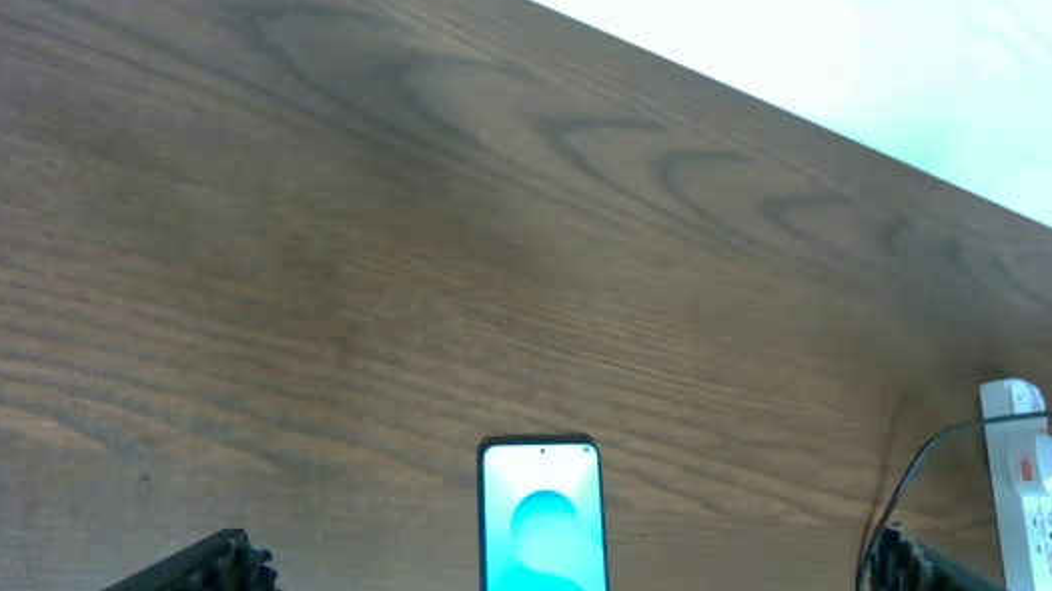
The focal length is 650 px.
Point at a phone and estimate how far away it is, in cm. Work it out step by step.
Pixel: (542, 515)
Endpoints: (482, 572), (608, 569)
Size in the image = sqrt((608 - 482)**2 + (572 - 569)**2) = 126 px
Physical size ~ 7.4 cm
Depth = focal length * physical size / size in the image = 650 * 7.4 / 126 = 38.2 cm
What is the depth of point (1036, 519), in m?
0.54
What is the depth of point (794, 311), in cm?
51.1
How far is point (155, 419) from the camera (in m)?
0.30
